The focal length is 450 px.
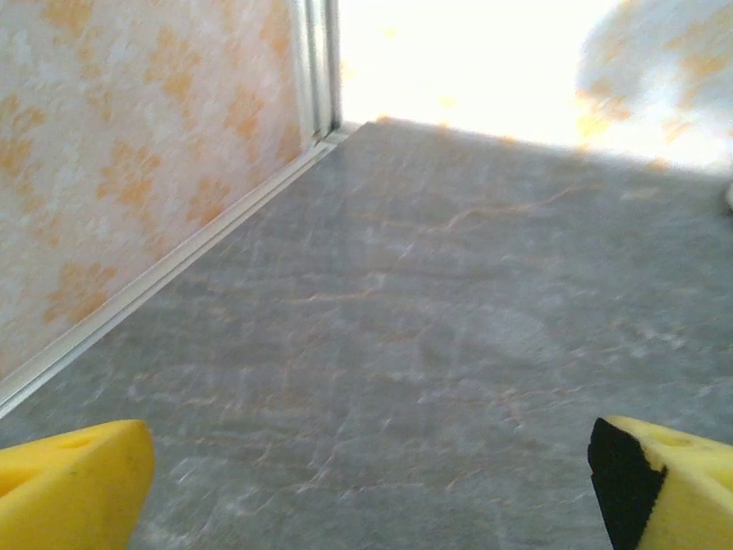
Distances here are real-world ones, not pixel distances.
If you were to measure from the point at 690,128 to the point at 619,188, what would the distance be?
94 mm

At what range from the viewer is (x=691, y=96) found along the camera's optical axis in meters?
0.39

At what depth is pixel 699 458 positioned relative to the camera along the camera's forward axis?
0.07 m

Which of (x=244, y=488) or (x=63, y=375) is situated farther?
(x=63, y=375)

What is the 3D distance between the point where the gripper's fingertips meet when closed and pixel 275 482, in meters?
0.12

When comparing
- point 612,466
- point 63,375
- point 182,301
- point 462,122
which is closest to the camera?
point 612,466

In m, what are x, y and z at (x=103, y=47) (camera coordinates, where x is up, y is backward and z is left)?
(0.152, -0.296, 0.171)

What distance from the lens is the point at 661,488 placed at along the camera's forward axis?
2.76 inches

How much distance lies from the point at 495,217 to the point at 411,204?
67mm

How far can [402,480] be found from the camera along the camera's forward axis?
19.5 cm

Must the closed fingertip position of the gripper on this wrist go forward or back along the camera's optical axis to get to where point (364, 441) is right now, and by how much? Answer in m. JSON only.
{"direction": "forward", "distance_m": 0.116}

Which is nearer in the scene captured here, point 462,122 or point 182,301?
point 182,301

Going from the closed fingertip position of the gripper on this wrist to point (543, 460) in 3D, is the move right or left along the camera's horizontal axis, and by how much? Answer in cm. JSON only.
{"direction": "right", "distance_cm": 8.1}

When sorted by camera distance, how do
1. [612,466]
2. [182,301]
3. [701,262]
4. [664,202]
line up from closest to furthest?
[612,466] → [182,301] → [701,262] → [664,202]

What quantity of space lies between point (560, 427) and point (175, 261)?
0.26 m

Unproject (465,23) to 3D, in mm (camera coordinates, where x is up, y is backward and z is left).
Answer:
(243, -430, -101)

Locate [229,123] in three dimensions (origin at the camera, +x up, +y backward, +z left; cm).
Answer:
(14.4, -42.3, 12.4)

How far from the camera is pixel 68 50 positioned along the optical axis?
0.907ft

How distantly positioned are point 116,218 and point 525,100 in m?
0.39

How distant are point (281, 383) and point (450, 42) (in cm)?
38.0

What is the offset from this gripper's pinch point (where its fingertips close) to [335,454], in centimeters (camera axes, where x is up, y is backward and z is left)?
(-4.6, -11.1, 1.3)

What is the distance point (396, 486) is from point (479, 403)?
0.06 metres

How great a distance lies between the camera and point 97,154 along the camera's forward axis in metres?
0.31

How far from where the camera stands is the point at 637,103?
0.41 metres

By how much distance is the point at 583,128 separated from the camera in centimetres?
43.7

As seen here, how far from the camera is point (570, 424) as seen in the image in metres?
0.21

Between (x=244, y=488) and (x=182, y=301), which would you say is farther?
(x=182, y=301)
